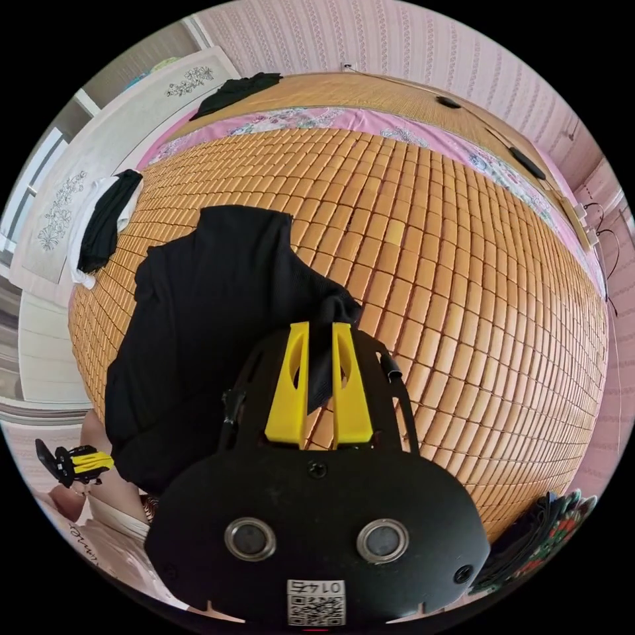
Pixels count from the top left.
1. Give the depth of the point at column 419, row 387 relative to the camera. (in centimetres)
Approximately 16.5 centimetres
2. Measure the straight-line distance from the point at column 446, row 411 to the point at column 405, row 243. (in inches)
Approximately 7.5 inches
